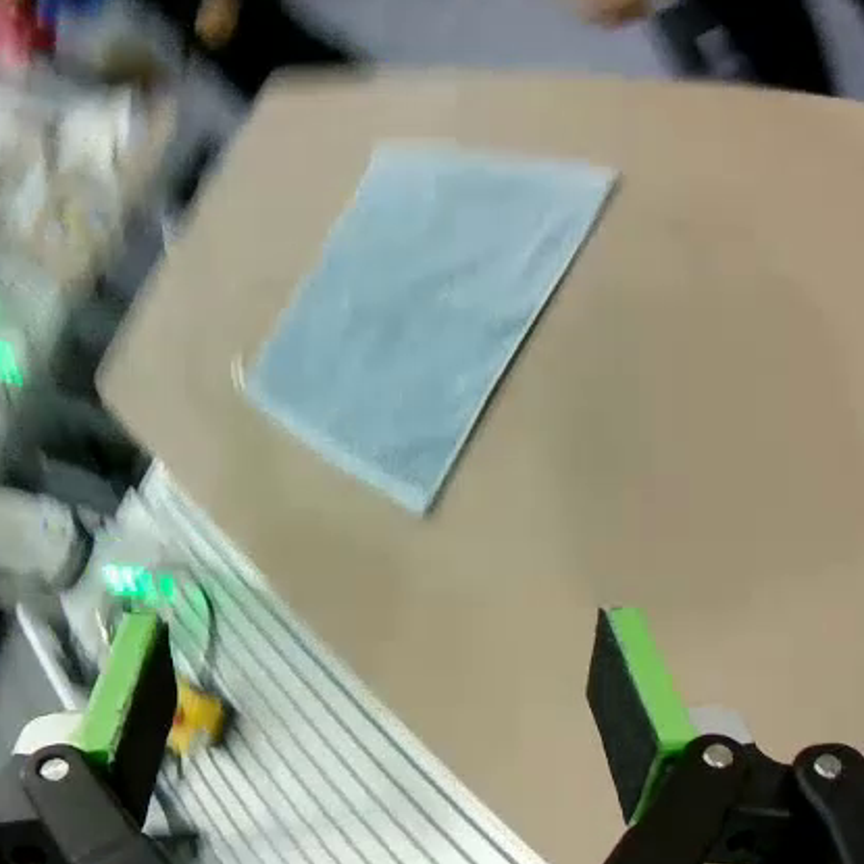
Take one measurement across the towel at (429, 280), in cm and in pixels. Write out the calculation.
True size ≈ 34.7 cm
Edges: (326, 459), (503, 155)
Size in the image = √((503 - 326)² + (459 - 155)²) = 352 px
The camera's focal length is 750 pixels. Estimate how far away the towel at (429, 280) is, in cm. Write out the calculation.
Depth = focal length · true size / size in the image = 750 · 34.7 / 352 = 73.9 cm
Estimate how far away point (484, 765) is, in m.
0.498
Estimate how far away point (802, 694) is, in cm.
37.3
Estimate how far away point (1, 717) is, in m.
1.195
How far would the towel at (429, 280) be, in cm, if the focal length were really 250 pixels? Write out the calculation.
Depth = focal length · true size / size in the image = 250 · 34.7 / 352 = 24.6 cm
